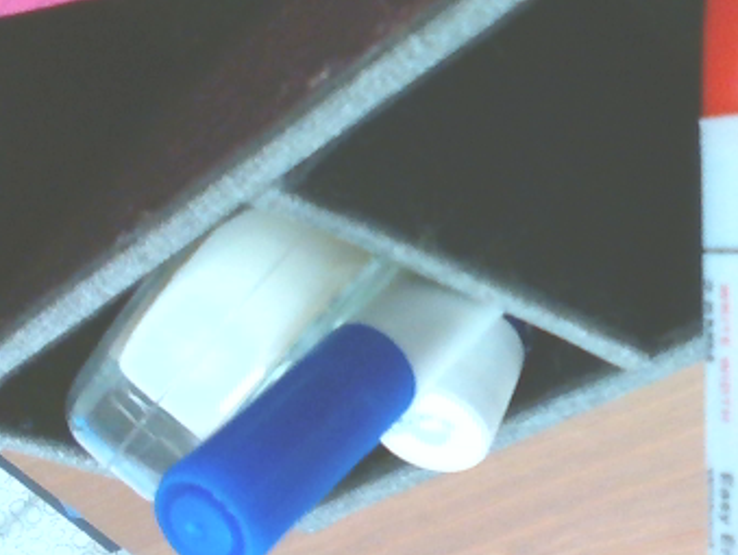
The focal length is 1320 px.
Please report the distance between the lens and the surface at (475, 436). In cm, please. 20.0 centimeters
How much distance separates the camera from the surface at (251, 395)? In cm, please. 17.9 centimeters
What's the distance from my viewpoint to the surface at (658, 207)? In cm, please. 21.0 centimeters
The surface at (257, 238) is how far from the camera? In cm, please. 17.9 centimeters
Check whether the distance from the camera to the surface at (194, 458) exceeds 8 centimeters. Yes
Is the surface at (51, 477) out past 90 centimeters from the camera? No
